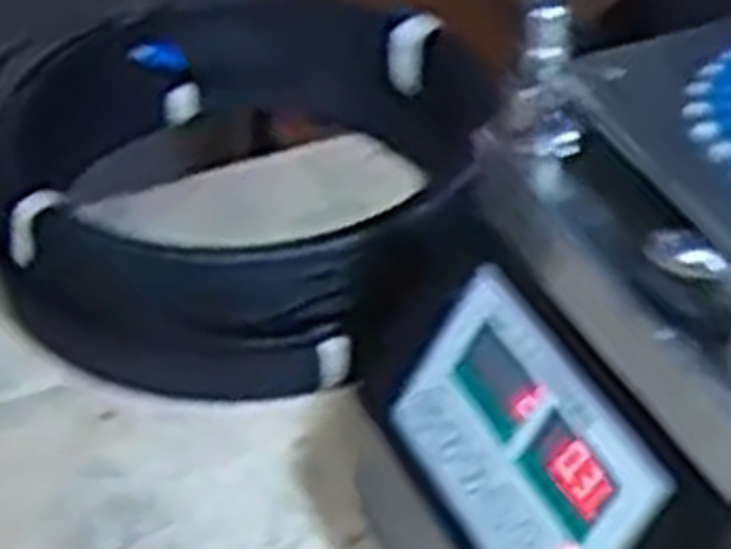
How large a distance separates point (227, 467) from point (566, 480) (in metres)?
0.297

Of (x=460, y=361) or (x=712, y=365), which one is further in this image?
(x=460, y=361)

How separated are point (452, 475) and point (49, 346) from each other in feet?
1.127

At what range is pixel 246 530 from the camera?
32.90 inches

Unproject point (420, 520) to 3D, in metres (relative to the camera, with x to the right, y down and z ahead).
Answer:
(0.029, 0.129, 0.835)

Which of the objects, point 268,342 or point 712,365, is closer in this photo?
point 712,365

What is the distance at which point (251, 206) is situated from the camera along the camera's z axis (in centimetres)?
109.1

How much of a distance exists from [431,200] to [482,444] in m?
0.227

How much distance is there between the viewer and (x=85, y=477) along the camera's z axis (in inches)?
34.67

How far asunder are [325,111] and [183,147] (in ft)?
0.342

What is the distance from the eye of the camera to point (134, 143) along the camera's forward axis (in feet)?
3.624

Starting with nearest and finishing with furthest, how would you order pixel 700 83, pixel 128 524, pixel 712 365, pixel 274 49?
1. pixel 712 365
2. pixel 700 83
3. pixel 128 524
4. pixel 274 49

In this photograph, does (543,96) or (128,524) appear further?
(128,524)

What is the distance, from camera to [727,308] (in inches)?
22.22

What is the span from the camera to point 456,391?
69.9cm

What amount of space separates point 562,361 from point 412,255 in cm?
22.4

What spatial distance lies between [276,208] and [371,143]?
85mm

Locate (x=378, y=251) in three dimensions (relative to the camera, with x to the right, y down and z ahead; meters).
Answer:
(0.007, -0.013, 0.866)

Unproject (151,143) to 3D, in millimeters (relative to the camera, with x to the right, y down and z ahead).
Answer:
(-147, -90, 1106)

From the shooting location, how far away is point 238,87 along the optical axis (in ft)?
3.640

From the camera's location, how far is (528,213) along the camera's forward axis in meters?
0.680

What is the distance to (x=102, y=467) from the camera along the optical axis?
88.7cm

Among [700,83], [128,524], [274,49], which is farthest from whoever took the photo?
[274,49]
